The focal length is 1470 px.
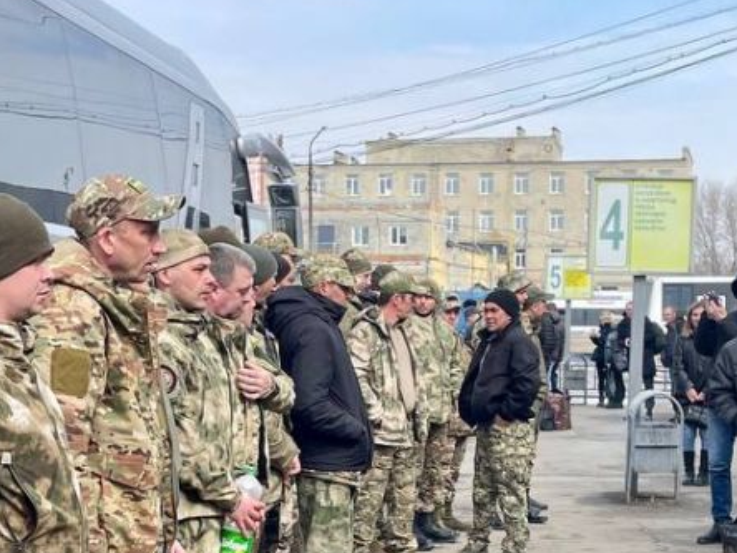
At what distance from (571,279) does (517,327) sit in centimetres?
2634

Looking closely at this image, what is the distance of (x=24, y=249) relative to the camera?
3.67 m

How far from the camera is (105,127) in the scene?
38.7 ft

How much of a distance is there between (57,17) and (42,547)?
310 inches

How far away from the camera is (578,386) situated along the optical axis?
1452 inches

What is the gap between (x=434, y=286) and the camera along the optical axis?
1102 cm

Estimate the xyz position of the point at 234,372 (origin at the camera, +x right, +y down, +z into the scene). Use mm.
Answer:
(-541, 399, 6103)

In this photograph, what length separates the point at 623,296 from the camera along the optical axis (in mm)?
42711

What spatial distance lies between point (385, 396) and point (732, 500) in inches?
217

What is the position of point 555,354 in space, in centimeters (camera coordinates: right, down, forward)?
(319, 133, 2486)

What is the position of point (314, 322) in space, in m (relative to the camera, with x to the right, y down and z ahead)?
(-0.26, 0.23, 7.34)

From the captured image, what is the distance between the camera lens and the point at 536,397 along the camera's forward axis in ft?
34.9

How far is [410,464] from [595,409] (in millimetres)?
20781

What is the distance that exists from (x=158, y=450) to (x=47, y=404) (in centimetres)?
106

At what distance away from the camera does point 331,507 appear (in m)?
7.10

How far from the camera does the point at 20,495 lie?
348cm

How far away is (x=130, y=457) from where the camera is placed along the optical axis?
174 inches

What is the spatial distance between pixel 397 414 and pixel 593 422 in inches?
678
